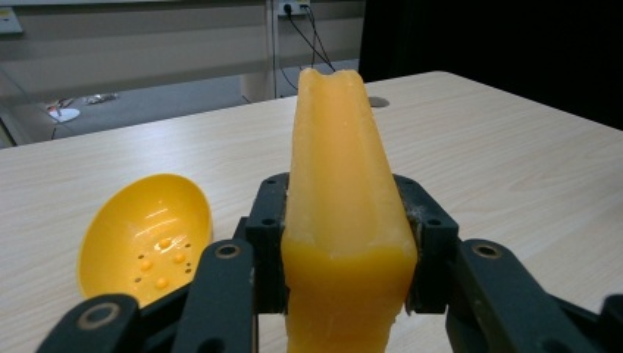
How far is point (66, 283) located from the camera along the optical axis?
0.226 meters

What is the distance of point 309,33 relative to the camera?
159.4cm

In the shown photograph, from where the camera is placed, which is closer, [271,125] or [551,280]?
[551,280]

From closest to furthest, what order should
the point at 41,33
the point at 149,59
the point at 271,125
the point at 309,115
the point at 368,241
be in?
the point at 368,241, the point at 309,115, the point at 271,125, the point at 41,33, the point at 149,59

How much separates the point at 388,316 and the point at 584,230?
1.051ft

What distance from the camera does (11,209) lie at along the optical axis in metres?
0.288

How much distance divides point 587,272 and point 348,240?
11.27 inches

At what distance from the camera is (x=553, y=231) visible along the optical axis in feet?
0.952

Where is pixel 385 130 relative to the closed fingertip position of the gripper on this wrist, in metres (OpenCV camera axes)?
(0.094, -0.073, 0.335)

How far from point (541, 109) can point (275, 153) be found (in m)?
0.474

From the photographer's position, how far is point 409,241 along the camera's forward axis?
0.071 meters

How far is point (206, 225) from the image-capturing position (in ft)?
0.697

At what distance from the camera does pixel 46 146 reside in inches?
14.97

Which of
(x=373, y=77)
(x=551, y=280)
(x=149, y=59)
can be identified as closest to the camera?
(x=551, y=280)

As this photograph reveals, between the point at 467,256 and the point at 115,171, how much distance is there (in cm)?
36.7

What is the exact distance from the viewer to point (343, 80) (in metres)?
0.160

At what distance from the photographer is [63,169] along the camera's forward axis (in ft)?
1.121

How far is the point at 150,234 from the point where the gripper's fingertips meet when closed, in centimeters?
16.3

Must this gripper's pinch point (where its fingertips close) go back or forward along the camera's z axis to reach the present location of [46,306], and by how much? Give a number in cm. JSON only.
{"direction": "forward", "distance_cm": 9.6}

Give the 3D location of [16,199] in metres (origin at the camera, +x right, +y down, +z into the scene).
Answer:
(-0.279, 0.021, 0.299)

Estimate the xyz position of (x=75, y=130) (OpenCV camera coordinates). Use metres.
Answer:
(-1.207, -0.238, 1.617)

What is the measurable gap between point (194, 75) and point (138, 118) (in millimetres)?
565

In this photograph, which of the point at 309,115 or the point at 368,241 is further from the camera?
the point at 309,115

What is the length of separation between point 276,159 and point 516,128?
365 mm

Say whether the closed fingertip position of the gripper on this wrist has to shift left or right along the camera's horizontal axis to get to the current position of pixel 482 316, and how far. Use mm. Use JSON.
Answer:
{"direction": "right", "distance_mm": 21}

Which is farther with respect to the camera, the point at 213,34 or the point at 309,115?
the point at 213,34

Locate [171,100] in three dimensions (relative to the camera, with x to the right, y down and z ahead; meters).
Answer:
(-0.885, -0.478, 2.001)
